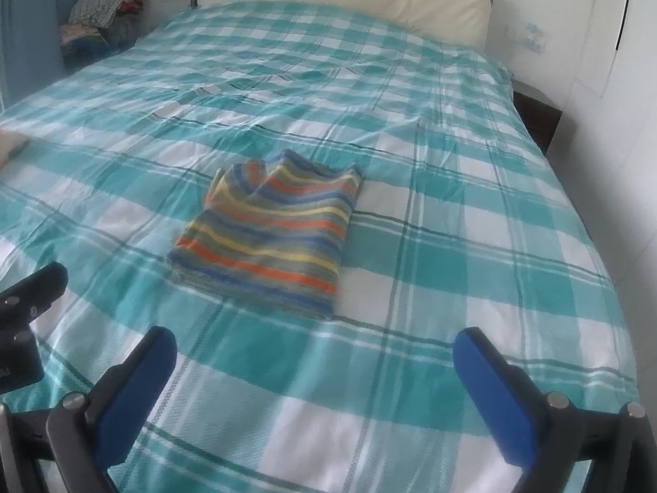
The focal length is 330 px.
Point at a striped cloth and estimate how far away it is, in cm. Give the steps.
Position in the image: (268, 235)
Endpoints: (204, 209), (344, 242)
Apparent size = √((344 − 204)² + (242 − 209)²) = 144 px
Actual size ≈ 17.6 cm
Distance = focal length × actual size / apparent size = 330 × 17.6 / 144 = 40.3 cm
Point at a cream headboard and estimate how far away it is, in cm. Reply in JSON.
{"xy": [440, 4], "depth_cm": 122.2}
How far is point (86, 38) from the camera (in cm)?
146.8
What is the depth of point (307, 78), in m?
0.941
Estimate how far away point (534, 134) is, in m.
1.322
